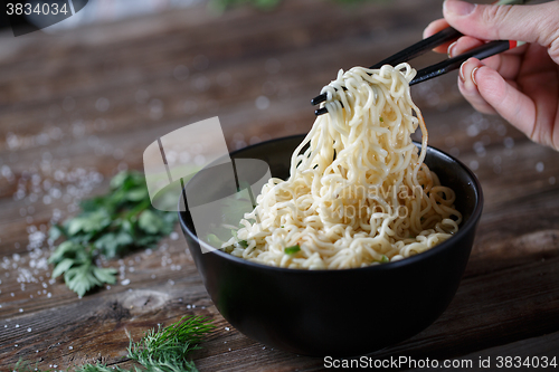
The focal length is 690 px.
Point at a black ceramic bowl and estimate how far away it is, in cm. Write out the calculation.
Location: (339, 292)
Edge pixels: (211, 296), (466, 260)
Size in pixels = √((466 − 211)² + (296 − 260)²) = 258 px
True size ≈ 11.4 cm
Distance from the camera = focal length × true size ÷ size in pixels = 690 × 11.4 ÷ 258 = 30.5 cm
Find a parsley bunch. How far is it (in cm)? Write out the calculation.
Location: (107, 232)
Edge pixels: (54, 277), (149, 197)
Size in pixels = √((149 − 54)² + (277 − 197)²) = 124 px
True size ≈ 8.3 cm
Distance from the camera = focal length × true size ÷ size in pixels = 690 × 8.3 ÷ 124 = 46.2 cm
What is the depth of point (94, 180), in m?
0.544
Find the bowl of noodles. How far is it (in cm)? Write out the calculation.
Location: (335, 225)
Edge pixels: (215, 303), (447, 155)
Size in pixels = √((447 − 215)² + (303 − 155)²) = 275 px
True size ≈ 13.8 cm
Distance from the camera = focal length × true size ÷ size in pixels = 690 × 13.8 ÷ 275 = 34.6 cm
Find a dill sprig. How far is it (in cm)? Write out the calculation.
Location: (170, 345)
Edge pixels: (131, 359), (212, 325)
Size in pixels = √((212 − 131)² + (359 − 325)²) = 88 px
True size ≈ 4.4 cm
Distance from the camera = focal length × true size ÷ size in pixels = 690 × 4.4 ÷ 88 = 34.5 cm
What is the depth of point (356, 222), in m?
0.349
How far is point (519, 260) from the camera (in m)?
0.388
